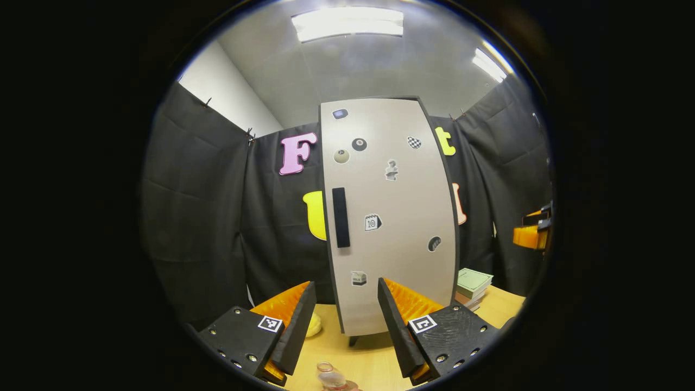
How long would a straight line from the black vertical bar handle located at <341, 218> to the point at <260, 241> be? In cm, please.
~87.8 cm.
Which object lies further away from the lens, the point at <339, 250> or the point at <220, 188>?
The point at <220, 188>.
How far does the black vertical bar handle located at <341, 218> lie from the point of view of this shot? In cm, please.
~49.2 cm.
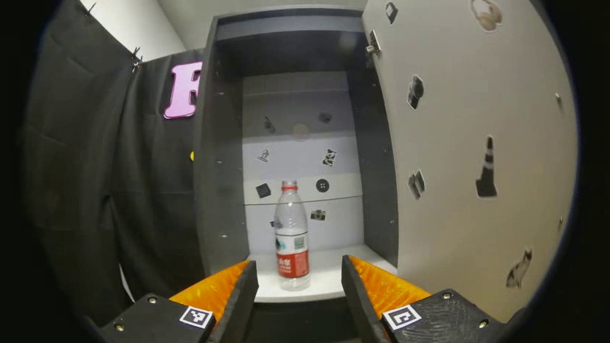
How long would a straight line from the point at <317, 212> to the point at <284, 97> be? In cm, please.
~42.6 cm.
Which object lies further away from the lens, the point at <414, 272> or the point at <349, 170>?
The point at <349, 170>.
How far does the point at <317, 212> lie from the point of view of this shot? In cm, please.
~69.3 cm.
